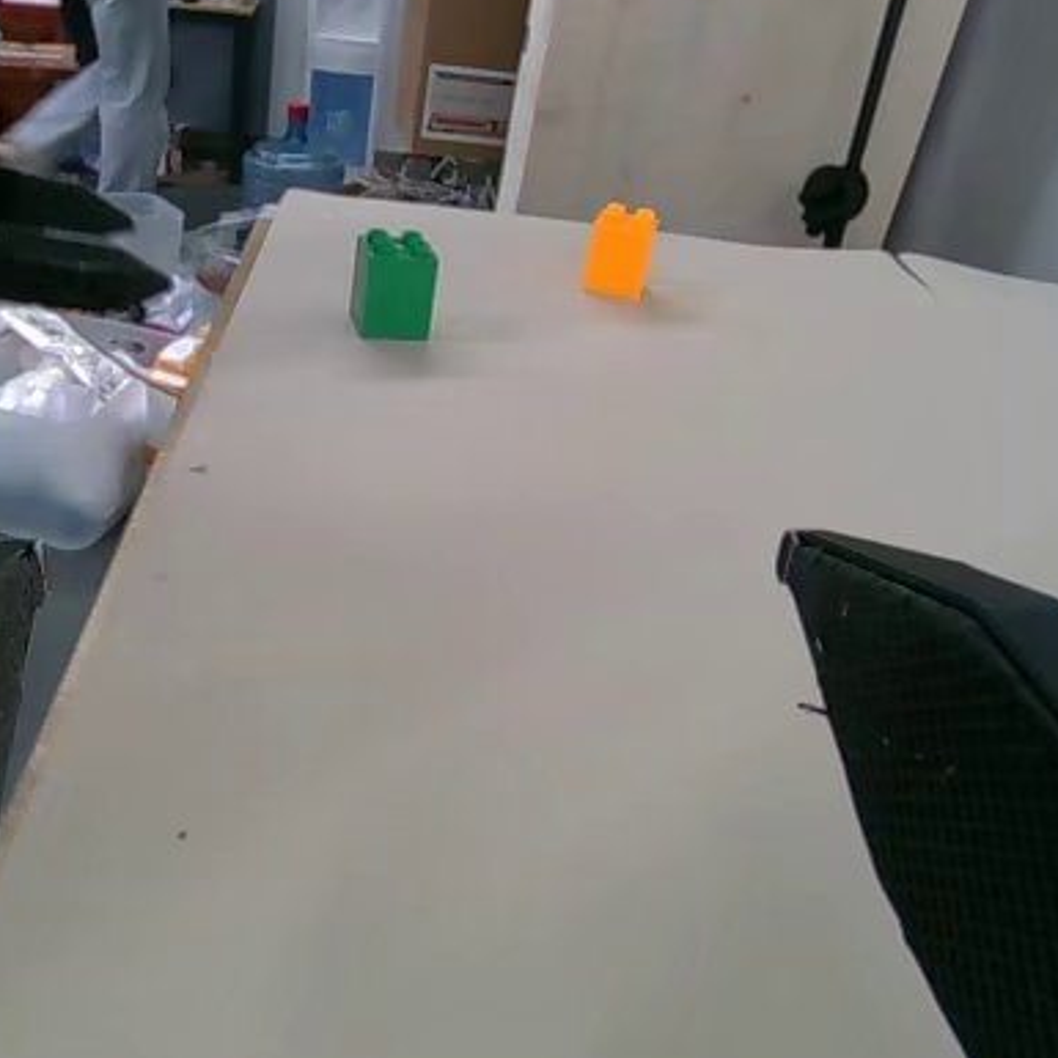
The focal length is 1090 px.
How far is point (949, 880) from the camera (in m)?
0.08
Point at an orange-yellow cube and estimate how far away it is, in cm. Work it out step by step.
Location: (622, 243)
Edge pixels: (611, 298), (629, 212)
Span in the image = √((629 − 611)² + (298 − 212)²) = 88 px
True span ≈ 4.5 cm
Distance from the camera = focal length × true span ÷ span in the image = 1090 × 4.5 ÷ 88 = 55.7 cm
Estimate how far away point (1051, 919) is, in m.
0.07
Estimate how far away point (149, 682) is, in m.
0.27
